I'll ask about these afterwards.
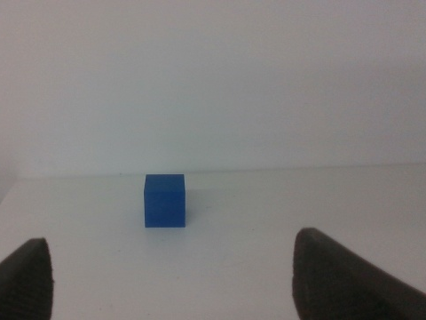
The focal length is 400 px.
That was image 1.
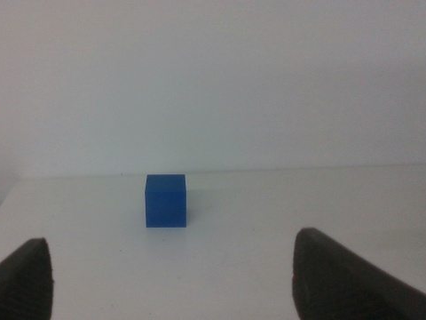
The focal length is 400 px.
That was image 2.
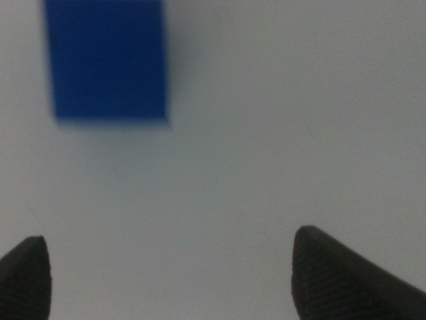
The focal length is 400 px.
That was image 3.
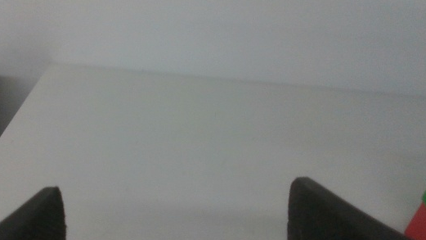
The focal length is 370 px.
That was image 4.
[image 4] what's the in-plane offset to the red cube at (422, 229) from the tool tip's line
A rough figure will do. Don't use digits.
right by twenty-three centimetres, down by fifteen centimetres
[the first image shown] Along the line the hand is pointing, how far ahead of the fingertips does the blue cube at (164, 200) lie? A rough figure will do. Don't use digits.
thirty-four centimetres
